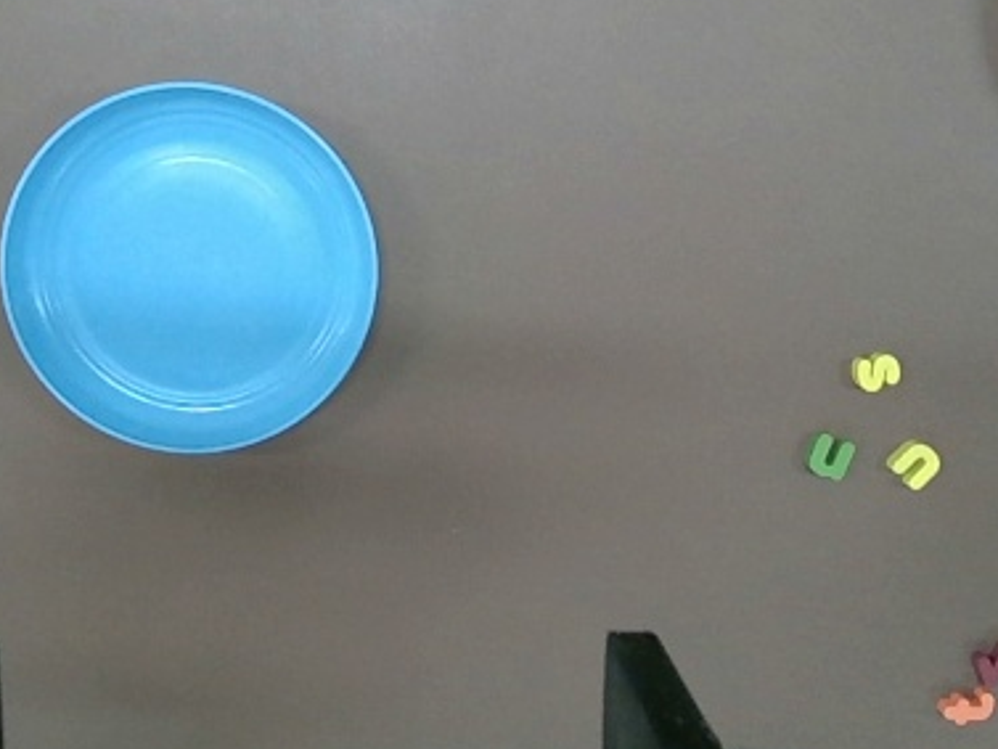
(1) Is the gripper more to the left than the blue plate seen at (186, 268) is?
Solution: nope
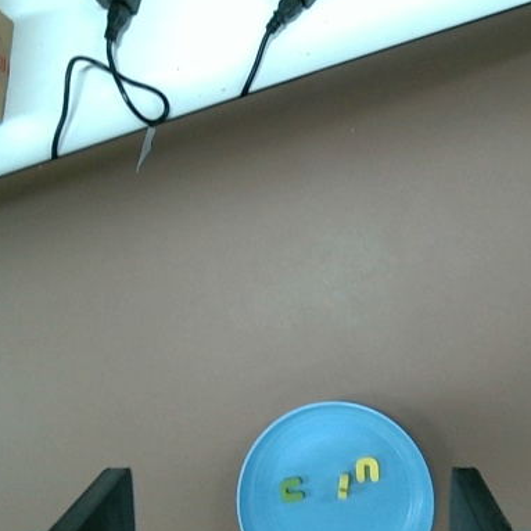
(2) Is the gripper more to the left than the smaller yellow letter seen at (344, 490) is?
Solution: yep
